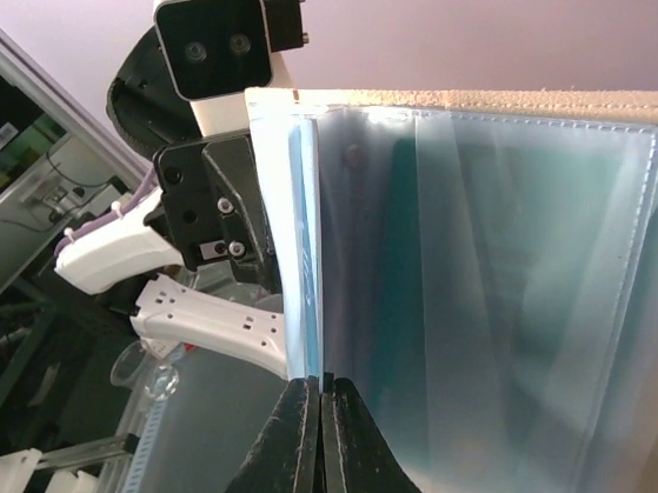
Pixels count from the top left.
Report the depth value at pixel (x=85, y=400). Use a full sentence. In this image, the depth of pixel (x=85, y=400) is roughly 269.8 centimetres.
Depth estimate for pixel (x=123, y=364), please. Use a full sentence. From the lens, pixel (x=123, y=364) is about 83.6 centimetres away.
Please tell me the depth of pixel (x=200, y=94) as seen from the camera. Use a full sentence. From where the picture was taken, pixel (x=200, y=94) is about 19.9 centimetres away.
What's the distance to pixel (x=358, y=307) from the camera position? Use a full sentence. The distance from the camera to pixel (x=358, y=307) is 11.5 centimetres.
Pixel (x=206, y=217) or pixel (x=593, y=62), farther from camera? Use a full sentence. Between pixel (x=593, y=62) and pixel (x=206, y=217), the one that lies farther from the camera is pixel (x=593, y=62).
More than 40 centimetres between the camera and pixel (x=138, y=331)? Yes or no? yes
